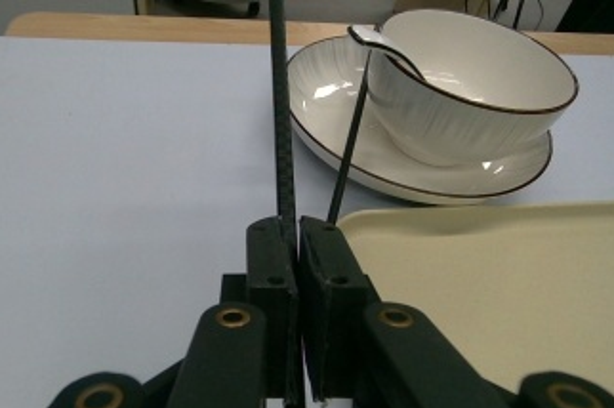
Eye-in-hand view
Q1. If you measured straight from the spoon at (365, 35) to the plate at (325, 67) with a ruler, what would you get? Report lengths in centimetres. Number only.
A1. 11.6

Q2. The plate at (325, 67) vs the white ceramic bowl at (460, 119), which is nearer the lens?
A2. white ceramic bowl

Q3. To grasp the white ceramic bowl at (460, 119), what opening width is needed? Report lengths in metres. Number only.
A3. 0.100

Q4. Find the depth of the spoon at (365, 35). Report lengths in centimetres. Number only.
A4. 20.6

